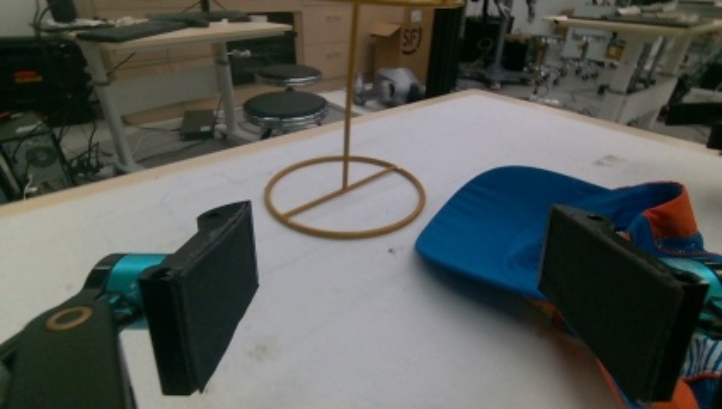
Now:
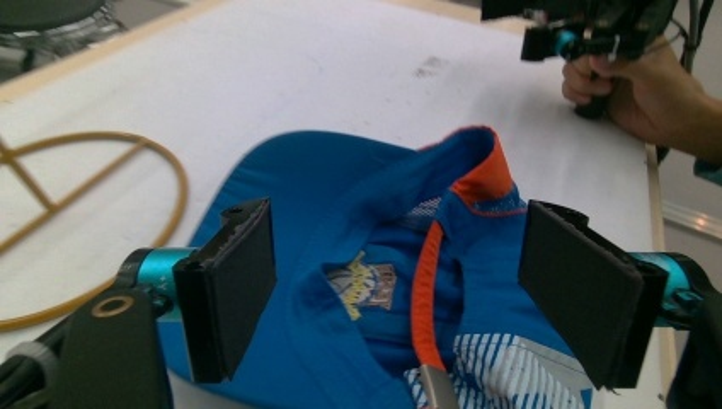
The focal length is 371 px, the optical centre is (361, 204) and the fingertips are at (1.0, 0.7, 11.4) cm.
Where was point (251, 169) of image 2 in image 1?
[478, 185]
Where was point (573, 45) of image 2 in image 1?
out of view
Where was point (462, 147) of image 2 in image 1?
[649, 196]
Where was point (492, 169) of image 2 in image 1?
[680, 208]
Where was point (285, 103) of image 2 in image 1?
[487, 164]
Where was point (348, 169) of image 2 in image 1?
[553, 195]
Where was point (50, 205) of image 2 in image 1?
[345, 186]
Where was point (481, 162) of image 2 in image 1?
[668, 201]
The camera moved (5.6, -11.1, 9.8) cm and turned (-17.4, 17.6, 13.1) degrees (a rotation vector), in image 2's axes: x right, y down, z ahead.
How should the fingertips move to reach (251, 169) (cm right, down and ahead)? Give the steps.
In image 1: (478, 185)
Lens distortion: small
Without the rotation = (478, 185) rotated by (17.4, -17.6, -13.1) degrees = (344, 56)
Disparity in y = 56 - 169 = -113 px
Pixels from centre = 56 - 204 = -148 px
Depth = (focal length * move down - pixels from centre * move ahead) / disparity = (371 * (-11.1) - (-148) * 9.8) / (-113) = (-4118.1 - (-1450.4)) / (-113) = -2667.7 / (-113) = 23.6 cm
Right of the camera = (x - centre x) * depth / focal length = (251 - 361) * 23.6 / 371 = -7.0 cm
Down from the camera = (y - centre y) * depth / focal length = (169 - 204) * 23.6 / 371 = -2.2 cm
From the fingertips = (right, down, depth) - fingertips = (-7.0, -2.2, 23.6) - (1.0, 0.7, 11.4) = (-8.0, -2.9, 12.2) cm
If I closed now, would that point be between the fingertips? no
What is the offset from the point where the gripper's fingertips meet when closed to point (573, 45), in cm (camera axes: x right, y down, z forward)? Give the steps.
In image 1: out of view, so can't triangulate
Estimated depth: about 24.5 cm
Right of the camera = (x - centre x) * depth / focal length = (573 - 361) * 24.5 / 371 = 14.0 cm
Down from the camera = (y - centre y) * depth / focal length = (45 - 204) * 24.5 / 371 = -10.5 cm
From the fingertips = (right, down, depth) - fingertips = (14.0, -10.5, 24.5) - (1.0, 0.7, 11.4) = (13.0, -11.2, 13.1) cm
If I closed now, would that point be between the fingertips? no
